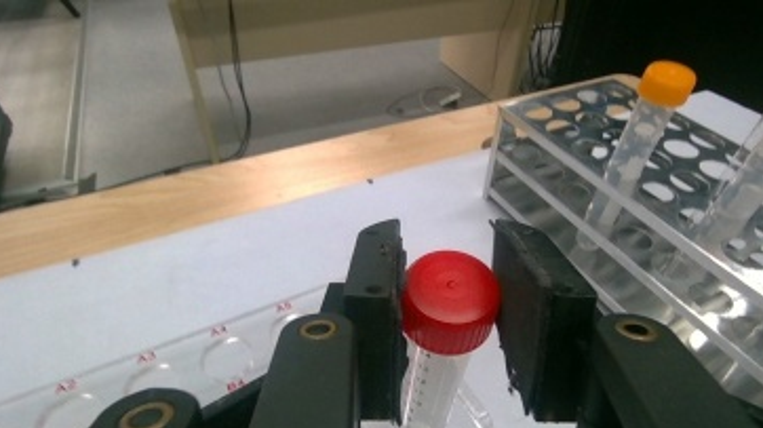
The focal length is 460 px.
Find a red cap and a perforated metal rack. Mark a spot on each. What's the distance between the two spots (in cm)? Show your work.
Red cap: at (452, 289), depth: about 9.0 cm
Perforated metal rack: at (749, 300), depth: about 18.5 cm
Offset across the image: about 13.2 cm
Depth offset = 18.5 - 9.0 = 9.5 cm
Total distance = sqrt(offset across the image^2 + depth offset^2) = sqrt(13.2^2 + 9.5^2) = 16.3 cm
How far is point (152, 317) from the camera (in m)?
0.251
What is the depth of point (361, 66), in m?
2.216
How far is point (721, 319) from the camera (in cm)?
20.4
